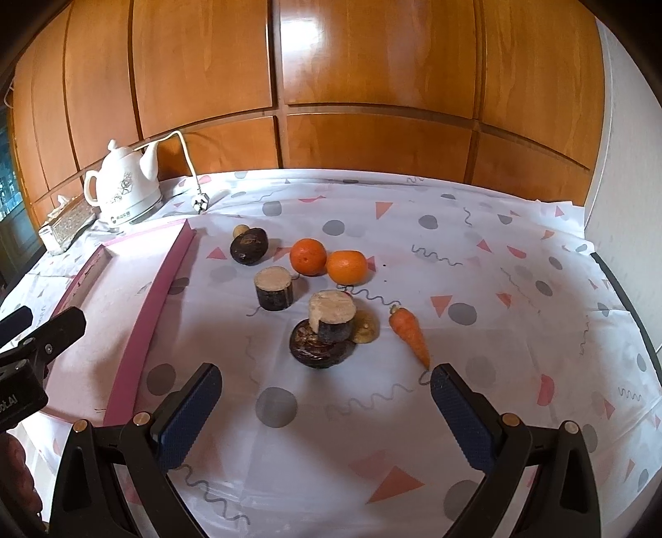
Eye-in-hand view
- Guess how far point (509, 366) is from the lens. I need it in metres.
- 0.176 metres.
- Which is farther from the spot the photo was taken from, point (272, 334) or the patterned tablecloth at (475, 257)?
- The patterned tablecloth at (475, 257).
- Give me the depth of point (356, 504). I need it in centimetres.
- 11.0 centimetres.
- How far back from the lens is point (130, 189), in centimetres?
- 37.2 centimetres.
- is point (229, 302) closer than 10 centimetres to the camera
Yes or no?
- No.
